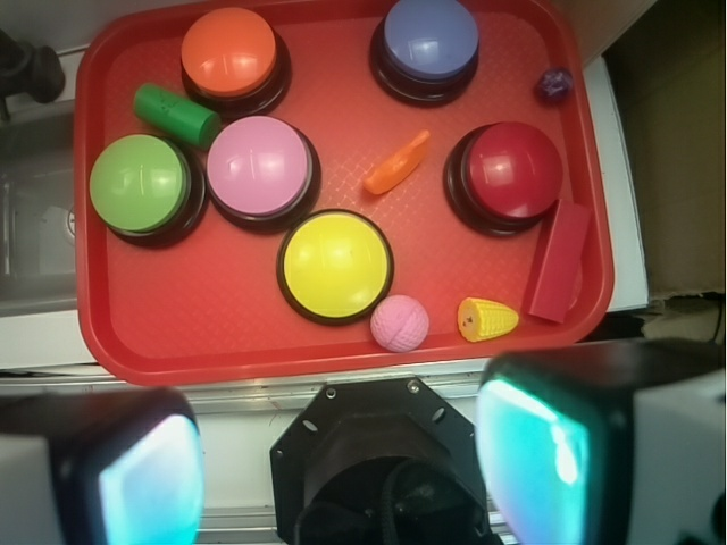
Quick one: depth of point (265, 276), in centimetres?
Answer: It's about 29.0 centimetres away.
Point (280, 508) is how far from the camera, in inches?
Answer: 10.5 inches or so.
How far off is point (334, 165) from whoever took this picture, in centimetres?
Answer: About 29.6 centimetres from the camera.
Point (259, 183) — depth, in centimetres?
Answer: Somewhere near 26.3 centimetres.
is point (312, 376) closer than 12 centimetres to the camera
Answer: No
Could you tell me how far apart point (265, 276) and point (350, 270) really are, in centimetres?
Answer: Roughly 7.1 centimetres in a straight line.
